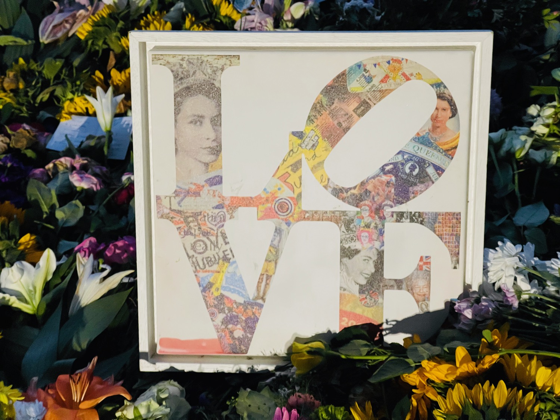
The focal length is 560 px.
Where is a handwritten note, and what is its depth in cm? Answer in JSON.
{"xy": [93, 128], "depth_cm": 84.0}
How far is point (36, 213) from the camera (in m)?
0.822
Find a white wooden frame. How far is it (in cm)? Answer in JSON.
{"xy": [292, 42], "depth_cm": 74.5}
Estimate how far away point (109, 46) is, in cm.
83.7
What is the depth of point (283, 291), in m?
0.783
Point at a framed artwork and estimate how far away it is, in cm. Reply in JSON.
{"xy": [301, 184], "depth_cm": 77.7}
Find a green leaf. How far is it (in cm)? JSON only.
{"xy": [42, 348], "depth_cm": 75.3}
